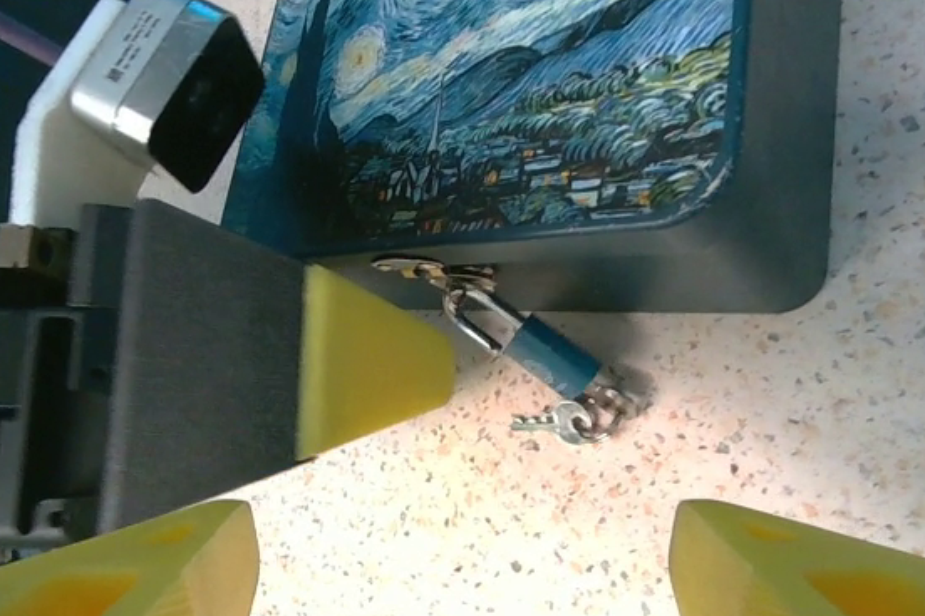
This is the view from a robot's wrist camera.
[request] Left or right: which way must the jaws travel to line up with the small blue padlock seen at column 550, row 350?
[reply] right
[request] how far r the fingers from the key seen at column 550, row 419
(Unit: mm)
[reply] 112
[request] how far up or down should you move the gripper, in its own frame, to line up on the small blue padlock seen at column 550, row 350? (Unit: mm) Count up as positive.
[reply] -21
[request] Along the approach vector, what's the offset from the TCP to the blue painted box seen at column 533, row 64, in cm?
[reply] 8.6
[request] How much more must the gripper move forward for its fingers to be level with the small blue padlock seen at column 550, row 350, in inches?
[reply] 3.3
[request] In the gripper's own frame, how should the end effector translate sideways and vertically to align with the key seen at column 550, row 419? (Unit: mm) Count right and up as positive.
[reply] (28, -52)
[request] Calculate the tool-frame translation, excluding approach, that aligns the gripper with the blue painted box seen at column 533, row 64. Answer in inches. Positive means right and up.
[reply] (0.6, 2.1)
